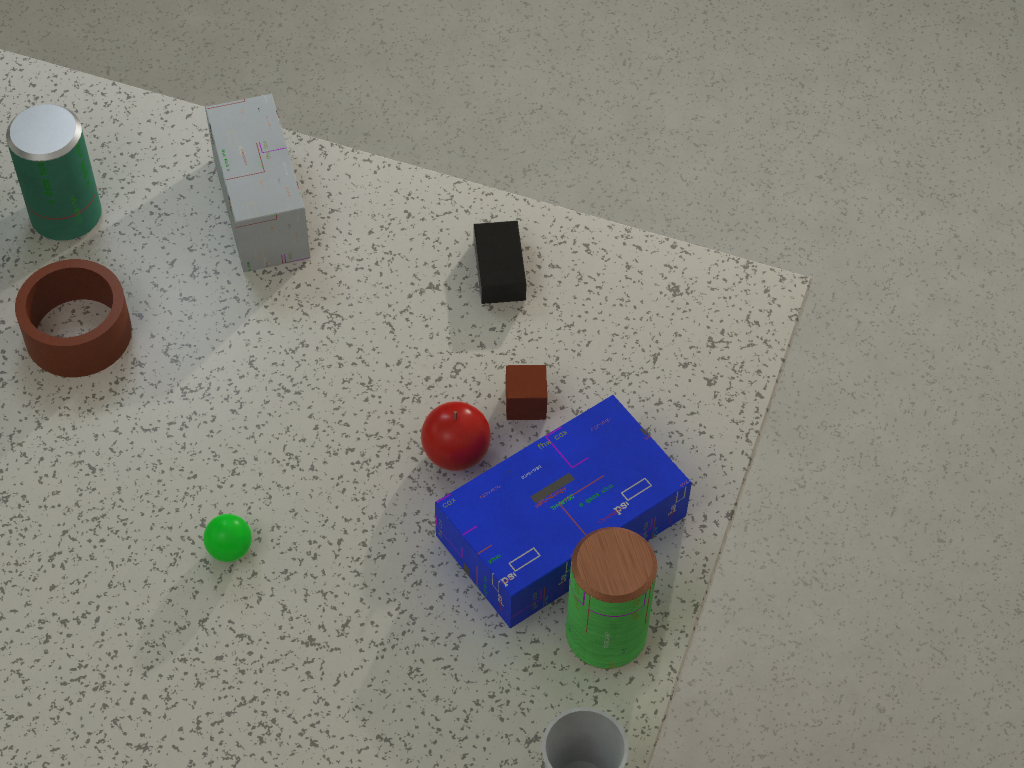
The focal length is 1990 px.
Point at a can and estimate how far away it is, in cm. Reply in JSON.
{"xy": [610, 597], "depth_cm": 150.8}
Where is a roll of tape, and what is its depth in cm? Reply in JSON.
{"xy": [64, 289], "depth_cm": 178.8}
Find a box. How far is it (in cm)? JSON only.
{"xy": [258, 183], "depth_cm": 178.8}
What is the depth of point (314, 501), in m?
1.69
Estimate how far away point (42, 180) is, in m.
1.76
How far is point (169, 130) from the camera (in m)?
1.92
